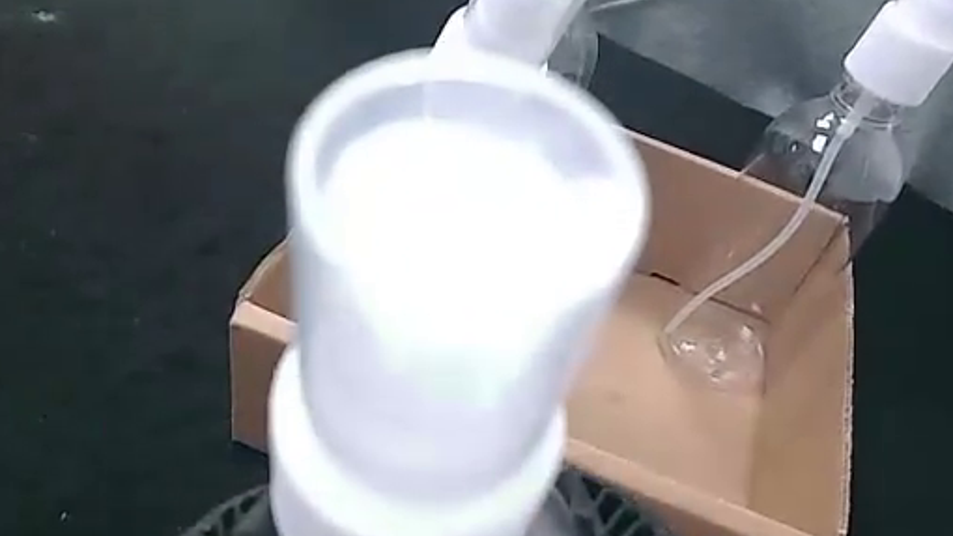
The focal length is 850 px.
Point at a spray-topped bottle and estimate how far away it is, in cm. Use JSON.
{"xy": [832, 152], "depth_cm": 24.2}
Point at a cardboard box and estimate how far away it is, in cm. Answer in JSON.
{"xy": [744, 475], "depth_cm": 26.7}
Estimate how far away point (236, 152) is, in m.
0.334
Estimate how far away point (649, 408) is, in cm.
27.9
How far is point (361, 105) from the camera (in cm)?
7.7
